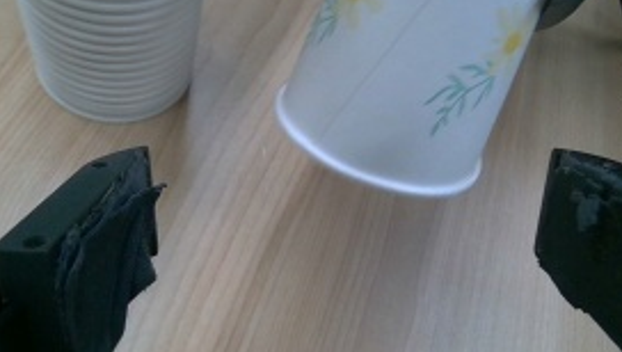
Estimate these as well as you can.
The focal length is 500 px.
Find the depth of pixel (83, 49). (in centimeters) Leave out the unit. 18.2
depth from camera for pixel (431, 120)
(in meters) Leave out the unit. 0.135
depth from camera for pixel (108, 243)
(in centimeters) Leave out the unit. 7.9
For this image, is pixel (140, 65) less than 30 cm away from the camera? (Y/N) Y
